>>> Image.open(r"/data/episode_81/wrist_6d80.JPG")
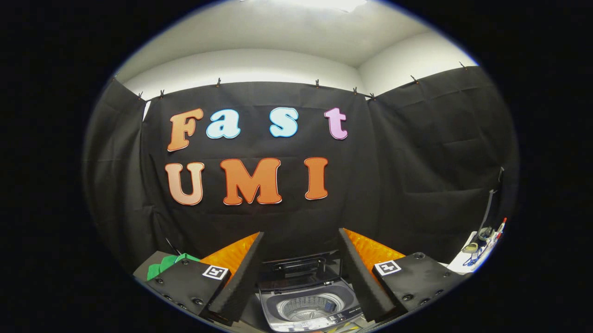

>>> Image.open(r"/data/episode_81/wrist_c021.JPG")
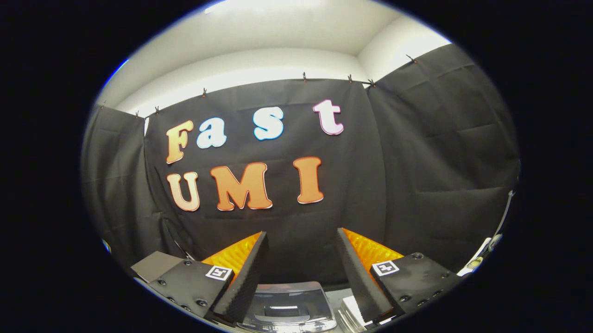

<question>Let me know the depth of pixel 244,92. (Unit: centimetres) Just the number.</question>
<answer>96.5</answer>
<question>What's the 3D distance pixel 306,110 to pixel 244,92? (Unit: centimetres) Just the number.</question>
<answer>53.0</answer>
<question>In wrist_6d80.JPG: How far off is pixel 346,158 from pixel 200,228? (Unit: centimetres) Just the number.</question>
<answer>124.8</answer>
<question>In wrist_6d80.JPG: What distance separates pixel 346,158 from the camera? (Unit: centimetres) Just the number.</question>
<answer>111.1</answer>
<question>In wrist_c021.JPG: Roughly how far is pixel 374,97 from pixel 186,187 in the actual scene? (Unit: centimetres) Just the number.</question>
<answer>173.9</answer>
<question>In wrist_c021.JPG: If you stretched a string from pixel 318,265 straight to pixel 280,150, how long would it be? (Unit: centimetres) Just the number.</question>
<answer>99.3</answer>
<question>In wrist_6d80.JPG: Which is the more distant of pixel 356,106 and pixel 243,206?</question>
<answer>pixel 356,106</answer>
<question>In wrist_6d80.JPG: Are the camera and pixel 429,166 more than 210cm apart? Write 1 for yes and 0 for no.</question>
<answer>0</answer>
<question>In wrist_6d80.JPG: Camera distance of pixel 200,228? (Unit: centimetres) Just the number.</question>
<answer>84.7</answer>
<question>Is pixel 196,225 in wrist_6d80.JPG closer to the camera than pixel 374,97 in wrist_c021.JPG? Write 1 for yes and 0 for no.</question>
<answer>1</answer>
